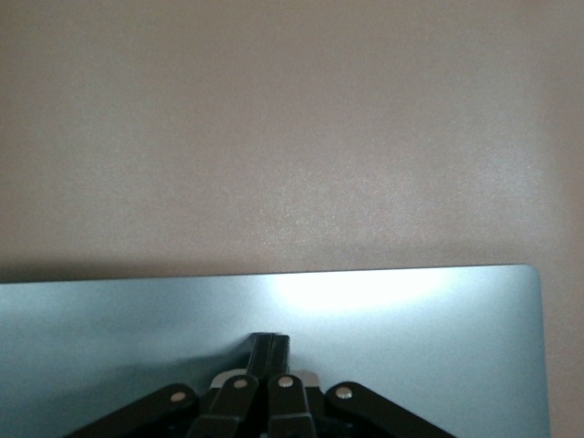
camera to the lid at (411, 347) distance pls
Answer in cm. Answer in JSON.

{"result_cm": 18.6}

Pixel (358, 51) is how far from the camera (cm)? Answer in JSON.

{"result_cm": 19.7}

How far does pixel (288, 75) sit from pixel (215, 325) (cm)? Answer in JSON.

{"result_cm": 13.3}

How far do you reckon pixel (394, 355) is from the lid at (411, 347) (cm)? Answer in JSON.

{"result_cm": 1.1}

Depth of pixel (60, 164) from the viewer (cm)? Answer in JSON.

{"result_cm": 16.2}

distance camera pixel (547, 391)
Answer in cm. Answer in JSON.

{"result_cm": 20.5}

